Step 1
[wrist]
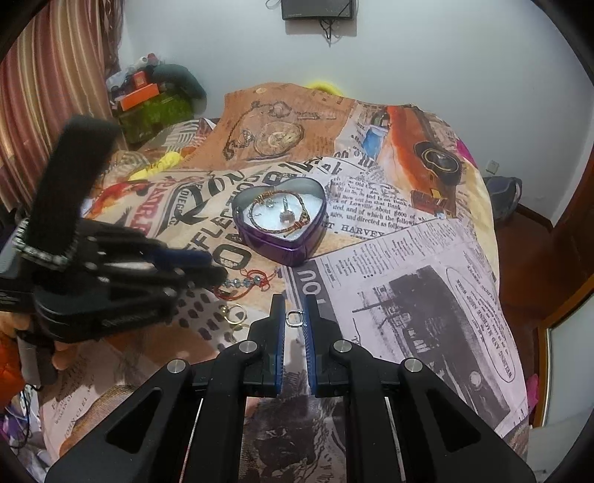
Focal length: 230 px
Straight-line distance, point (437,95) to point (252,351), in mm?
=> 1507 millimetres.
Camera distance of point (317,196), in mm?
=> 243 millimetres.
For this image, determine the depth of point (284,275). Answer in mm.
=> 214 millimetres.
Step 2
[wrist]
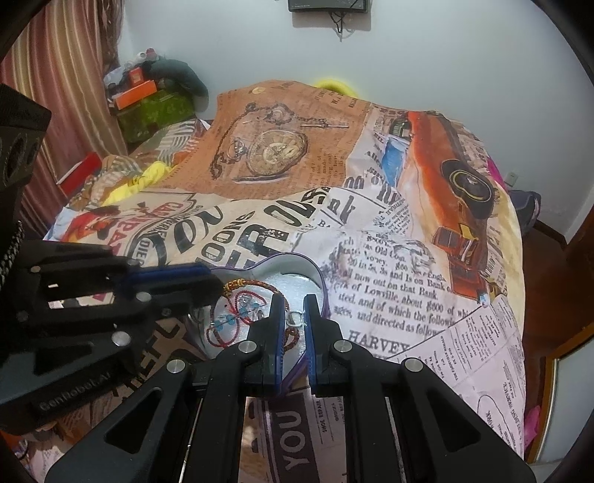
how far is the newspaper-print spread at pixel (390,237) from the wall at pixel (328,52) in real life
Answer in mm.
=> 1235 millimetres.
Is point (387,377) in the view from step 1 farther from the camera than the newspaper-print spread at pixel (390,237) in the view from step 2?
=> No.
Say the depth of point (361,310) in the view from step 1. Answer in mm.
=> 179 millimetres.
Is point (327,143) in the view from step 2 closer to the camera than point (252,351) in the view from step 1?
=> No.
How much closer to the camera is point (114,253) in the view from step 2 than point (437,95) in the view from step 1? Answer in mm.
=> 680 millimetres.
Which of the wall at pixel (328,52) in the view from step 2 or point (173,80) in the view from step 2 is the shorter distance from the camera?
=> The wall at pixel (328,52) in the view from step 2.
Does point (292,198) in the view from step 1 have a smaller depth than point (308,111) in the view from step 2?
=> Yes.
